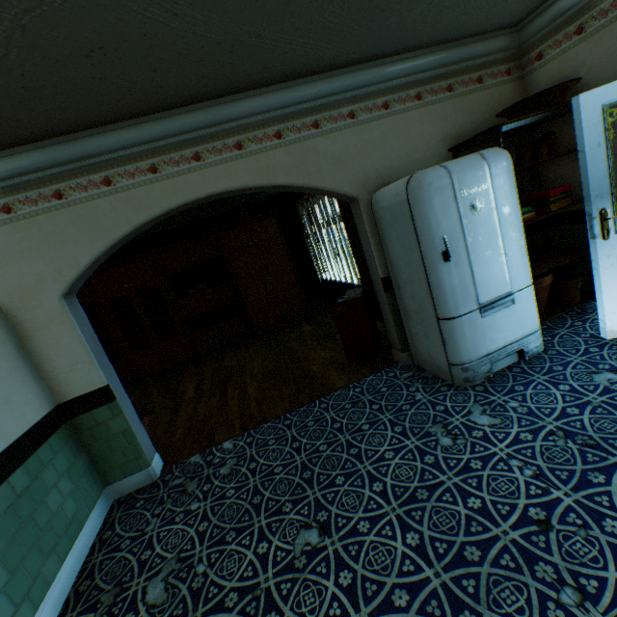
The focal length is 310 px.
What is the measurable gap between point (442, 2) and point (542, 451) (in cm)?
345

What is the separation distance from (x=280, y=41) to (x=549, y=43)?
302 centimetres

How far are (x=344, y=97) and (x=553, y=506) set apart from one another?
3.63m

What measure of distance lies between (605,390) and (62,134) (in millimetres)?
4719

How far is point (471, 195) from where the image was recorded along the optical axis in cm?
267

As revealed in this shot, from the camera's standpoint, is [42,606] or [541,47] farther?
[541,47]

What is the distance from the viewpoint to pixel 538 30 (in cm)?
324

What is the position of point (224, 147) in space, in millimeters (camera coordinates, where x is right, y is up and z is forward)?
(-796, 1524, 2912)

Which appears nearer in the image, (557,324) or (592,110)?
(592,110)

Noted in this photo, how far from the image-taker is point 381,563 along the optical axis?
1738 mm

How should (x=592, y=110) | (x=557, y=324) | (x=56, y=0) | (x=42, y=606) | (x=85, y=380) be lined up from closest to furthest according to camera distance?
1. (x=56, y=0)
2. (x=42, y=606)
3. (x=592, y=110)
4. (x=85, y=380)
5. (x=557, y=324)

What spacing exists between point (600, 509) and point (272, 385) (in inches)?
138

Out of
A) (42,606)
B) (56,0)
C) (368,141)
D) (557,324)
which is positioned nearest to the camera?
(56,0)

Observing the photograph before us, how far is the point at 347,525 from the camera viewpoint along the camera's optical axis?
2020 mm

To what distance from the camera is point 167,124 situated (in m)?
2.71

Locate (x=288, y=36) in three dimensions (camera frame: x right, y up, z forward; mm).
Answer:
(-142, 1959, 2219)

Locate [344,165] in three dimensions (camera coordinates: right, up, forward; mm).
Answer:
(377, 1495, 3221)

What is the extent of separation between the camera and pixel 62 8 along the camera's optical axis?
1.47 metres

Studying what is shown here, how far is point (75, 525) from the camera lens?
8.30ft

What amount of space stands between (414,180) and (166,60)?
200 cm

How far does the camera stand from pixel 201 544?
2.26 meters

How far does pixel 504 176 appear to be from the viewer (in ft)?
8.94

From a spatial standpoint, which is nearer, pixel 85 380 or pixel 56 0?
pixel 56 0
